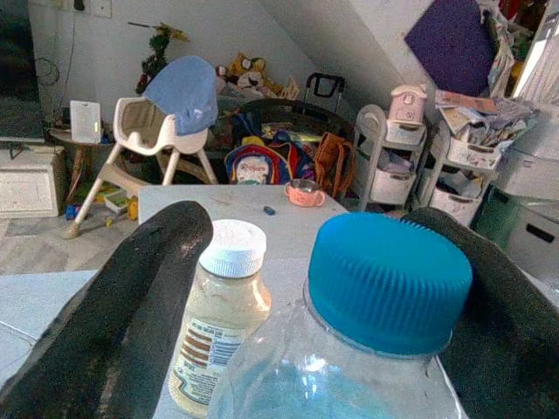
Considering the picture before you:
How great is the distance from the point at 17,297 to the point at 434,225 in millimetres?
363

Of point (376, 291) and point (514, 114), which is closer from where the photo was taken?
point (376, 291)

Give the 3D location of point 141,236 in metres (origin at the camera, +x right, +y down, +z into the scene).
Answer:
(-0.030, 0.006, 0.077)

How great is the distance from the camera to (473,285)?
2.86 inches

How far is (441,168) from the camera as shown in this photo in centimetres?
137.3

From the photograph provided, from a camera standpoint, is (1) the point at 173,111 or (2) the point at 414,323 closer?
(2) the point at 414,323

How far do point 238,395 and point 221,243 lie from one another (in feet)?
0.367

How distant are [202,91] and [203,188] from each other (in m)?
0.418

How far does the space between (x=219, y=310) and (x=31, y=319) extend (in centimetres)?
20.3

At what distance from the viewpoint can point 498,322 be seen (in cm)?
6.5

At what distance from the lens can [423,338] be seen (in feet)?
0.206

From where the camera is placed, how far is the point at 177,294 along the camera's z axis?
0.079 m

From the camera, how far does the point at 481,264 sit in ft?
0.244

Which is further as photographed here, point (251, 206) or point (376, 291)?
point (251, 206)

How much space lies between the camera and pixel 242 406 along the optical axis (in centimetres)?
8.8

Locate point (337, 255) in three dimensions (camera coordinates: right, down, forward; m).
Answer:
(0.011, 0.009, 0.068)

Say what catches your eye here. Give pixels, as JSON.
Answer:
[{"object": "high chair", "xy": [153, 131]}]

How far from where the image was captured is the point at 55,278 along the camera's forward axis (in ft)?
1.133
